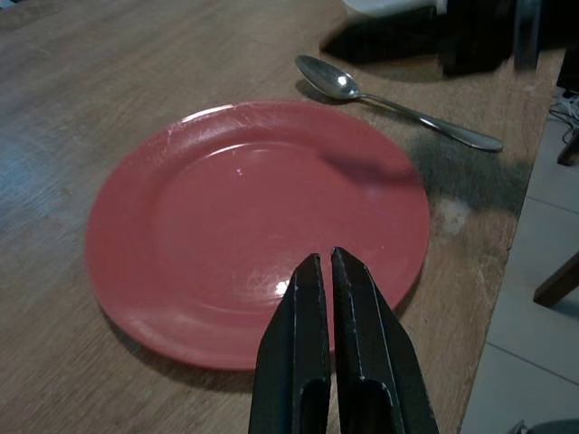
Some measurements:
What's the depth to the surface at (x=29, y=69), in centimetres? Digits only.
38.7

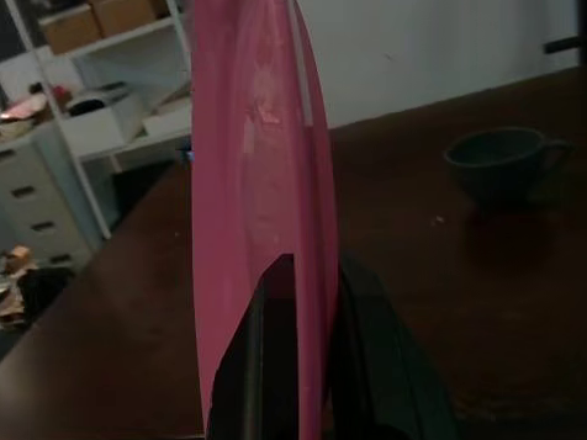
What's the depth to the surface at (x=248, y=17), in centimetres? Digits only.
14.8

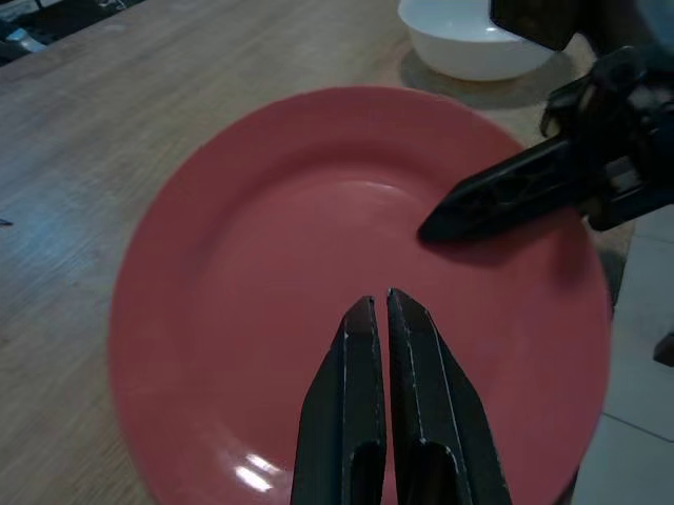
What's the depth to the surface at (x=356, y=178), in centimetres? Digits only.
21.6

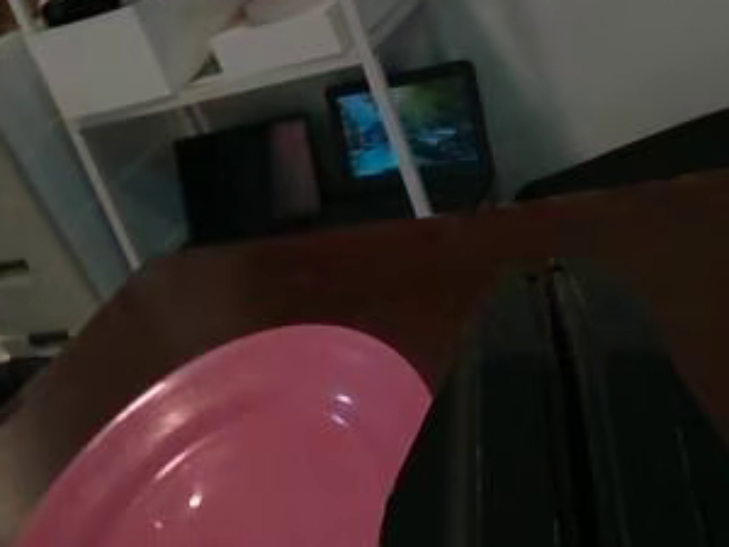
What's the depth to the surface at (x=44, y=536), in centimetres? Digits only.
41.0

